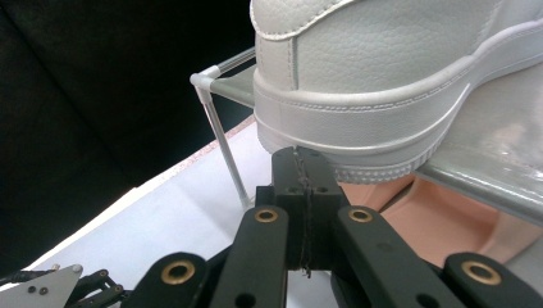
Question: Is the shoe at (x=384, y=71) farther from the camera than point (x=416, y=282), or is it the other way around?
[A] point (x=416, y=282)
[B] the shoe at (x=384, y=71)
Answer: B

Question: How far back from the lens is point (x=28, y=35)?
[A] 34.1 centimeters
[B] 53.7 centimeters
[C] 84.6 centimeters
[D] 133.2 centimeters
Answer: C

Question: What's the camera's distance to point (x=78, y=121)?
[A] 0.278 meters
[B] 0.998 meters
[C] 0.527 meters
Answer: B

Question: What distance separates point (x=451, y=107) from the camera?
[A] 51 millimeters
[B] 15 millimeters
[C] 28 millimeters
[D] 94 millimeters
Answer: D

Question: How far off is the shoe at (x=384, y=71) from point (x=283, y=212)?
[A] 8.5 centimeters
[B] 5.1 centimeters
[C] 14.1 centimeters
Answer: B

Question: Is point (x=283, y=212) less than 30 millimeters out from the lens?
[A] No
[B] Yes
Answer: A

